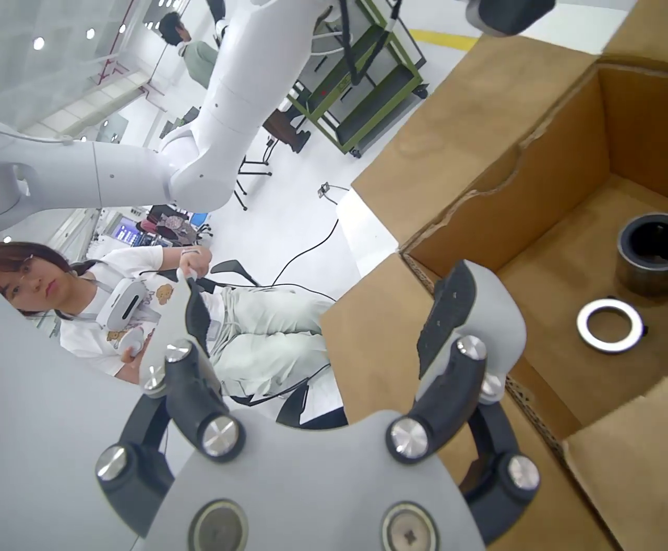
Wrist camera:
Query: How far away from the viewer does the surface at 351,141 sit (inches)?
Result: 64.0 inches
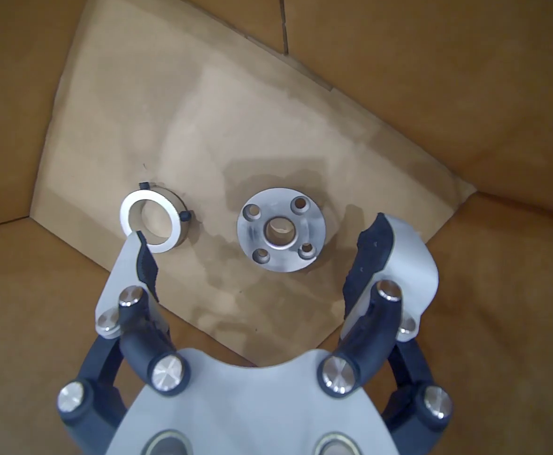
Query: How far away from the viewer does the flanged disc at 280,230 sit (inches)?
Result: 6.2 inches
